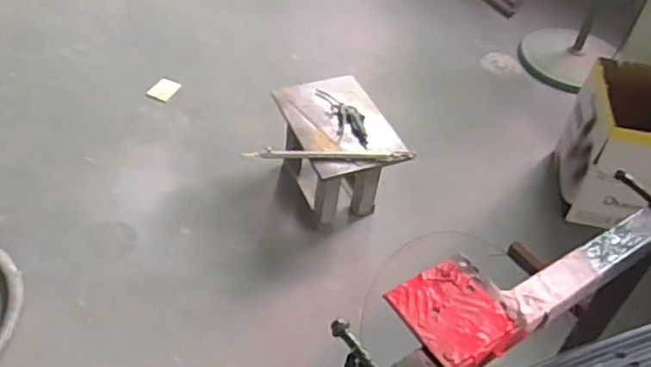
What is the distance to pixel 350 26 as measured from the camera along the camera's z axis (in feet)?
8.19

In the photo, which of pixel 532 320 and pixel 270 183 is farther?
pixel 270 183

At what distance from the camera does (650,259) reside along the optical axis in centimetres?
89.3

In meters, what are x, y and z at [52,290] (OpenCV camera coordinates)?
(-0.674, 0.264, 1.570)

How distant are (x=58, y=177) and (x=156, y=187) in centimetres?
27.7

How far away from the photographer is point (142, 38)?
7.599 feet

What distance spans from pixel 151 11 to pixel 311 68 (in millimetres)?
670

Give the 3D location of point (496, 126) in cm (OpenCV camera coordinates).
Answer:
(59.6, -20.0, 222.0)

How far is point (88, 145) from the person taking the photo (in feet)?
6.39

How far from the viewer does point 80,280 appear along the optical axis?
5.247 ft

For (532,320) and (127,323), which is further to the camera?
(127,323)

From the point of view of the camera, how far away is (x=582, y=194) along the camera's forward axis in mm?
1856

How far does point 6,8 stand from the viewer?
240.8 centimetres

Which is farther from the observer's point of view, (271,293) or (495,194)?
(495,194)

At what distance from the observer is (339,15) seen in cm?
253.5

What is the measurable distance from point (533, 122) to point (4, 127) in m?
1.71

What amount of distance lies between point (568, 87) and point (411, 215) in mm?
794

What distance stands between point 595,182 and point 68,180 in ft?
4.94

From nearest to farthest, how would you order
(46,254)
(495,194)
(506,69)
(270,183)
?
(46,254), (270,183), (495,194), (506,69)

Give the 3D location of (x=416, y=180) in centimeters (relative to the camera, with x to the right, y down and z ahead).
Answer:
(31.0, -1.0, 217.0)

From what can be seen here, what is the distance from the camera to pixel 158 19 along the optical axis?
7.889 feet

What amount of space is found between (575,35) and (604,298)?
5.996ft

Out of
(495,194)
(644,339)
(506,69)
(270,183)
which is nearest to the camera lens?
(644,339)
